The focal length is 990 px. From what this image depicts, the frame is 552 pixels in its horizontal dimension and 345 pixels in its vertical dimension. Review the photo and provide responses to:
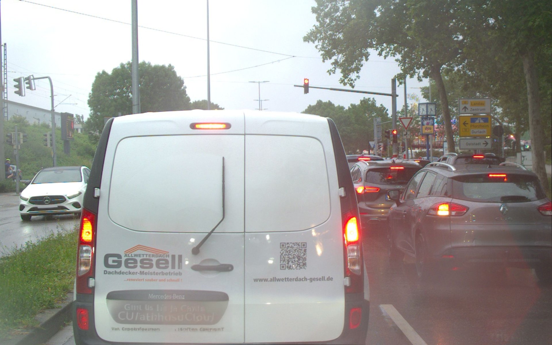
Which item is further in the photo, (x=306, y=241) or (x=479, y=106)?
(x=479, y=106)

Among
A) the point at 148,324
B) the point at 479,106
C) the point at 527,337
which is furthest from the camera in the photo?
the point at 479,106

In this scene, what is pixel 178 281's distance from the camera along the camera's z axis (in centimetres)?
548

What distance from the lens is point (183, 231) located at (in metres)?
5.50

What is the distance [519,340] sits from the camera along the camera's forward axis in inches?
447

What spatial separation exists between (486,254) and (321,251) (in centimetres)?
631

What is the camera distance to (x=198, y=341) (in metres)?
5.46

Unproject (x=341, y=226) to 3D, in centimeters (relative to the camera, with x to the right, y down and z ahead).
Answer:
(38, 32, 555)

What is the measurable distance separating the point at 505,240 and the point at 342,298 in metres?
6.24

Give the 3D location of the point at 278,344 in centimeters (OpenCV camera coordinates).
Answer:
(2, 97, 547)

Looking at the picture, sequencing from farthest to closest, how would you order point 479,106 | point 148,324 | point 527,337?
1. point 479,106
2. point 527,337
3. point 148,324

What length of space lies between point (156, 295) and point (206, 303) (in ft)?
0.91

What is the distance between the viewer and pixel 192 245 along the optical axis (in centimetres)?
549

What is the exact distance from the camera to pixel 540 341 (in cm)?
1135

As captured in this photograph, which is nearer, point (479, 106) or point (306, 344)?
point (306, 344)

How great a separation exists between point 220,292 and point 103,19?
1.68 m

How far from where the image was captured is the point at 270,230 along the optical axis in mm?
5480

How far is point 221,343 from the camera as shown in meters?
5.46

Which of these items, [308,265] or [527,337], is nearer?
[308,265]

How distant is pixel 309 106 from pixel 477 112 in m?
39.0

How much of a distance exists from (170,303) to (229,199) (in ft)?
2.17

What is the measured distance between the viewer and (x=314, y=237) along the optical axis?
551cm

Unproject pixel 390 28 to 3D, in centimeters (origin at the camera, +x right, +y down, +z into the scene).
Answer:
(549, -654, 4626)
